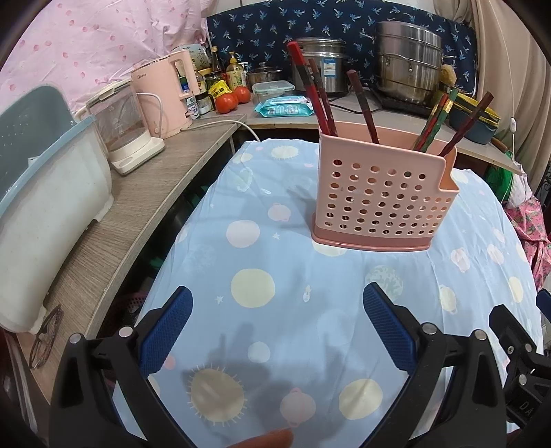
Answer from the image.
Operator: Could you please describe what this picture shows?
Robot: Dark gripper fingers hover over a table with a light blue spotted cloth and a pink perforated basket, with a kitchen counter holding pots, bottles and tomatoes behind it.
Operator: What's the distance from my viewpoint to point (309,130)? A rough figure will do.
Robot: about 55 centimetres
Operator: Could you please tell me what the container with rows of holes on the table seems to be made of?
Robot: Pink plastic
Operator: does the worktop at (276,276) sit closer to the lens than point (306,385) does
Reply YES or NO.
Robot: NO
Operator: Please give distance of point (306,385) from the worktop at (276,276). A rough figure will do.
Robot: about 13 centimetres
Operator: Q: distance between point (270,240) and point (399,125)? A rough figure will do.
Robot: about 55 centimetres
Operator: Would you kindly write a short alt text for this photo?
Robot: Robot gripper fingers reach over a polka-dot tablecloth towards a pink basket holding long-handled items in a kitchen.
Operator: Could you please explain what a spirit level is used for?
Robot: A spirit level is used to check whether a surface is perfectly horizontal or vertical.
